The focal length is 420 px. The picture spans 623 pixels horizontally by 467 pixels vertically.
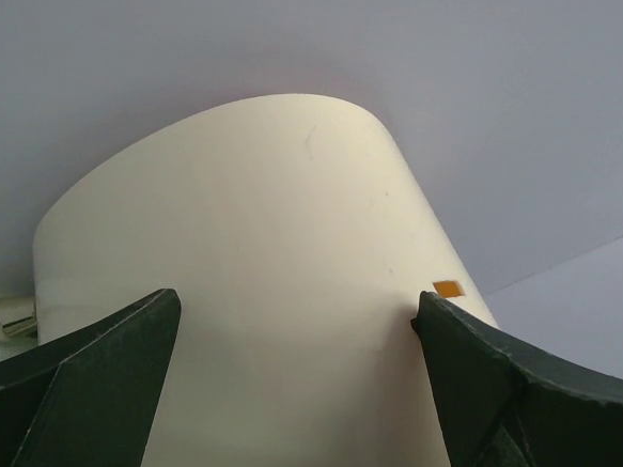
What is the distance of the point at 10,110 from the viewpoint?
175mm

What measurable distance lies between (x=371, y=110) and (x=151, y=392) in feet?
0.576

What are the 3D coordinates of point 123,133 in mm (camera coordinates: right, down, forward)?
(-91, -48, 202)

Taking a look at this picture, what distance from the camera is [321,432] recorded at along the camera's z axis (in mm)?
133

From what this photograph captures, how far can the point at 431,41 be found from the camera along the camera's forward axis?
198mm

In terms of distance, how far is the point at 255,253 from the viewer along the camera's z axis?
15.4cm

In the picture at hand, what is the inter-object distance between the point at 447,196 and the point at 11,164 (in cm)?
28.6

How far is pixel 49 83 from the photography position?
169 mm

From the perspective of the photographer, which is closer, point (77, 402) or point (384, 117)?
point (77, 402)

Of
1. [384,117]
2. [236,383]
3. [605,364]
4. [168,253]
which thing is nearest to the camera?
[236,383]

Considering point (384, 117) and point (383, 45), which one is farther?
point (384, 117)

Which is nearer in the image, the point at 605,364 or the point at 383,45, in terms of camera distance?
the point at 383,45

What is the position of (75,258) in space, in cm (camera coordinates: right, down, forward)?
(-10.3, 1.1, 18.2)

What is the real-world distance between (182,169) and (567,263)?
0.620m

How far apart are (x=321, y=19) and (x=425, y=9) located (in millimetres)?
48

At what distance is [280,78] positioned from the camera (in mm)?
194

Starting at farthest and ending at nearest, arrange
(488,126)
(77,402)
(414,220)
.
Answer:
1. (488,126)
2. (414,220)
3. (77,402)

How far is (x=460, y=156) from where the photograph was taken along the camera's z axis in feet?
0.951

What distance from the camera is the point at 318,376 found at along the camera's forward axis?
13.8 cm

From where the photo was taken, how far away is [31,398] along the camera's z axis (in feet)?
0.238

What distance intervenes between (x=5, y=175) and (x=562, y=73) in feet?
1.004

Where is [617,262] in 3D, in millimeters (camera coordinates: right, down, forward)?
(462, 44, 612)

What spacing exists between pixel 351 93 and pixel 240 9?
7.3 centimetres
